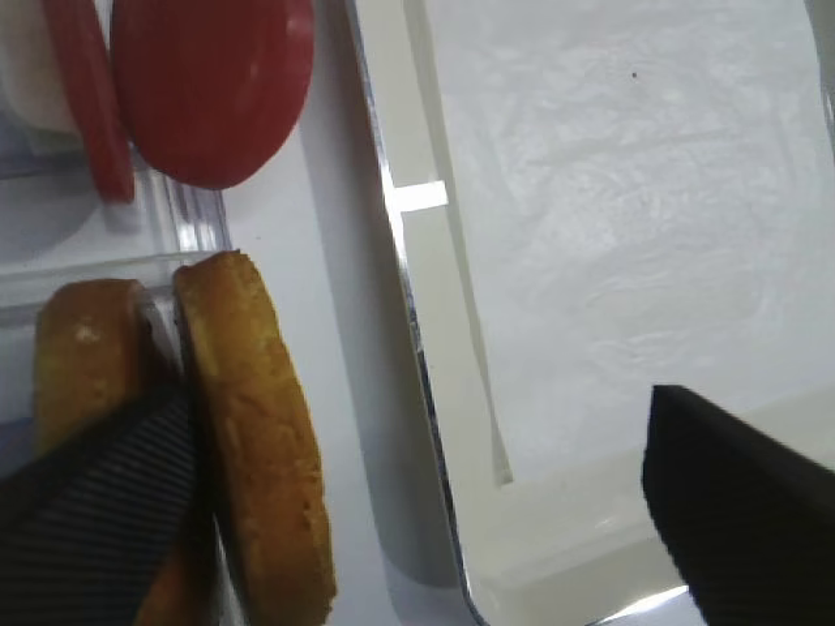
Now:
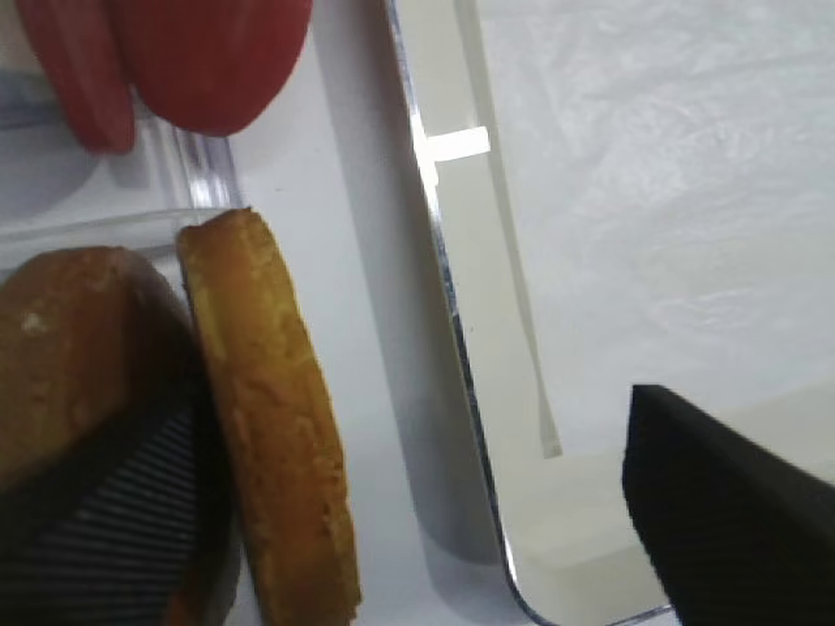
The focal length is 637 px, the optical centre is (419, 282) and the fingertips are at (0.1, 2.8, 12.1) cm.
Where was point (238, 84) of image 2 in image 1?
[240, 142]
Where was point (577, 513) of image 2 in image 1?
[527, 536]
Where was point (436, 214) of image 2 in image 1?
[403, 260]
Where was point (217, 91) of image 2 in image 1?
[220, 148]
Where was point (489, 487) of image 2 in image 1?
[449, 509]
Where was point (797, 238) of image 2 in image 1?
[711, 287]
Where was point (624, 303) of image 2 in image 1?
[565, 343]
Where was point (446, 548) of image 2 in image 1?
[406, 572]
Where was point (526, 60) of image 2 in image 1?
[479, 130]
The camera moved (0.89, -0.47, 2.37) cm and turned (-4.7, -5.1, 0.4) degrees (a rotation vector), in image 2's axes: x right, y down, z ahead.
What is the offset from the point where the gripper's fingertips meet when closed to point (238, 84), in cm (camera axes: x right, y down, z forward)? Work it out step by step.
Match in image 1: (240, 142)
Lens distortion: small
Without the rotation = (240, 142) rotated by (4.7, 5.1, -0.4) degrees = (296, 91)
Parallax in x = 296 - 238 = 58 px
Pixels from centre = 296 - 419 = -123 px
Depth = (focal length · move right - pixels from centre · move ahead) / parallax = (637 · 0.89 - (-123) · 2.37) / 58 = (566.93 - (-291.51)) / 58 = 858.44 / 58 = 14.8 cm
Right of the camera = (x - centre x) · depth / focal length = (238 - 419) · 14.8 / 637 = -4.2 cm
Down from the camera = (y - centre y) · depth / focal length = (84 - 282) · 14.8 / 637 = -4.6 cm
From the fingertips = (right, down, depth) - fingertips = (-4.2, -4.6, 14.8) - (0.1, 2.8, 12.1) = (-4.3, -7.4, 2.7) cm
Would the fingertips close on that exact spot? no
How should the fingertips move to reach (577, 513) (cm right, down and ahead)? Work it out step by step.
Match in image 1: (527, 536)
Lens distortion: small
Without the rotation = (527, 536) rotated by (4.7, 5.1, -0.4) degrees = (584, 480)
Parallax in y = 480 - 513 = -33 px
Pixels from centre = 480 - 282 = 198 px
Depth = (focal length · move down - pixels from centre · move ahead) / parallax = (637 · (-0.47) - 198 · 2.37) / (-33) = (-299.39 - 469.26) / (-33) = -768.65 / (-33) = 23.3 cm
Right of the camera ≈ 5.7 cm
Down from the camera ≈ 8.3 cm
From the fingertips = (right, down, depth) - fingertips = (5.7, 8.3, 23.3) - (0.1, 2.8, 12.1) = (5.6, 5.5, 11.2) cm
Would the fingertips close on that exact spot? no
